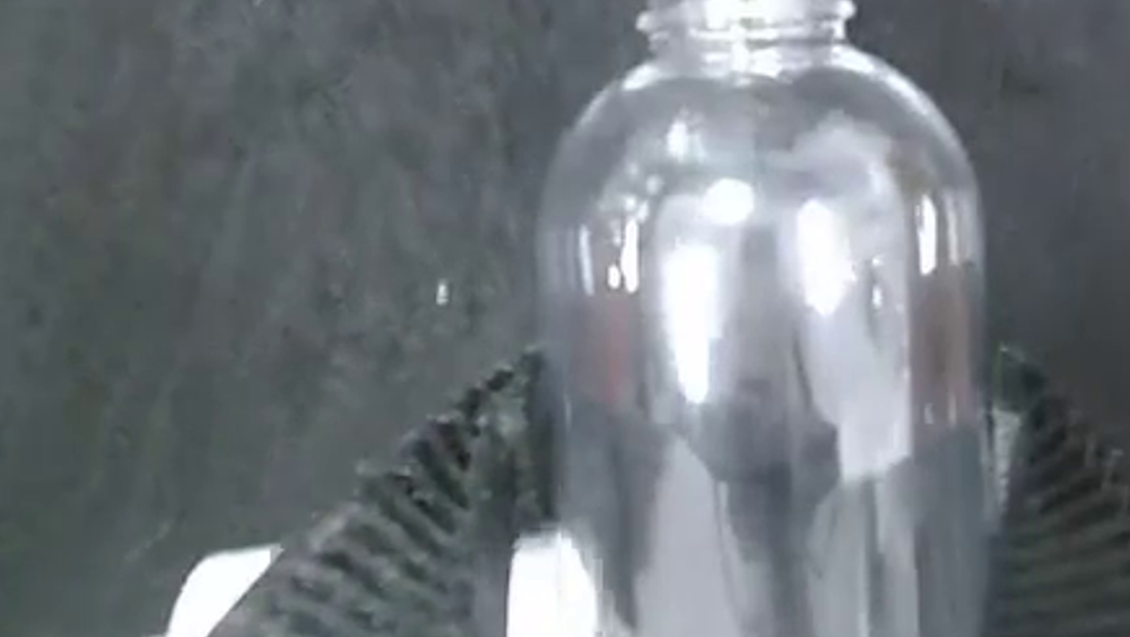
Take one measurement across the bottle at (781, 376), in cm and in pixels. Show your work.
True span ≈ 4.3 cm
Endpoints: (553, 383), (979, 371)
Span in the image = √((979 − 553)² + (383 − 371)²) = 426 px
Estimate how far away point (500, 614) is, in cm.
10.1
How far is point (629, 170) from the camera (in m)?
0.11
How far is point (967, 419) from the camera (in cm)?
11.6
